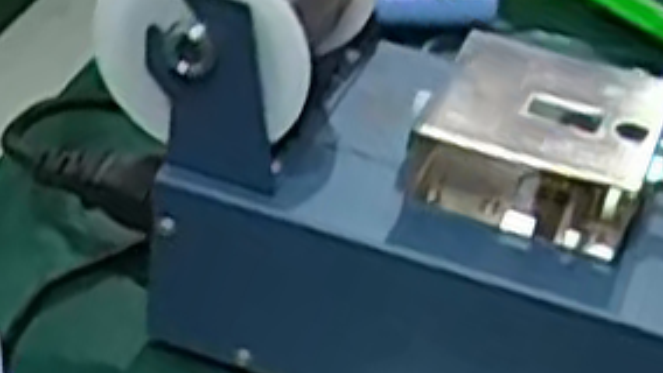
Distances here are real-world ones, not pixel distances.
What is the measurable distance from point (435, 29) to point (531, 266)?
0.246m

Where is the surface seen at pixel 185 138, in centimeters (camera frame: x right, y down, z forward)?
(-4.3, -1.4, 44.8)

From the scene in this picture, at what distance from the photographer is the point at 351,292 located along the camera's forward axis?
0.452 m

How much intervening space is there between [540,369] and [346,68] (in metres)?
0.124

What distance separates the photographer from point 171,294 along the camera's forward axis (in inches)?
18.73

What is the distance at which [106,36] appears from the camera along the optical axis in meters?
0.442

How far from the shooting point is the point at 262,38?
42.5 cm

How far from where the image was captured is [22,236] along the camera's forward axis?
527mm

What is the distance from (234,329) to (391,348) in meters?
0.051

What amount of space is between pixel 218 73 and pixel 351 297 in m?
0.078

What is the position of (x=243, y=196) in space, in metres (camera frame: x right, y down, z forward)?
(-0.026, 0.003, 0.450)

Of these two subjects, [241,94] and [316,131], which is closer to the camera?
[241,94]

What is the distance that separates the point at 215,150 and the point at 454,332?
0.087m

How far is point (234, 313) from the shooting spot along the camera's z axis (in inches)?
18.59

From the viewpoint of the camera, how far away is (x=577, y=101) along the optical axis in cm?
46.6

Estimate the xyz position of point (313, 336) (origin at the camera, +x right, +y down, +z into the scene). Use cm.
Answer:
(-0.5, 4.6, 46.6)

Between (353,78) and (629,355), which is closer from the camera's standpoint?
(629,355)

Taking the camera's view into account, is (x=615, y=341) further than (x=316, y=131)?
No

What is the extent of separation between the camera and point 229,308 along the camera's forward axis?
0.471m

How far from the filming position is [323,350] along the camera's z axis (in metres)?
0.468
